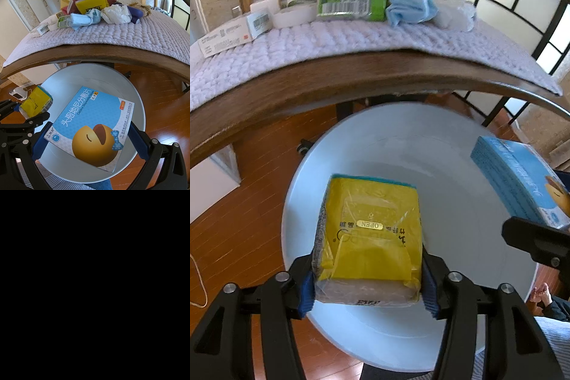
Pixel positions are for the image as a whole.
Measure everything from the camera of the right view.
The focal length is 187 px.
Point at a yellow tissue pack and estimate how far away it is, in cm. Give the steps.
Position in the image: (369, 238)
Endpoints: (315, 238), (422, 244)
Apparent span = √((422 - 315)² + (244 - 238)²) = 107 px
True span ≈ 5.6 cm
Depth = focal length × true span / apparent span = 187 × 5.6 / 107 = 9.8 cm
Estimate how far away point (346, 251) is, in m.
0.088
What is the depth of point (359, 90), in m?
0.089
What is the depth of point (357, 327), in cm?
15.2
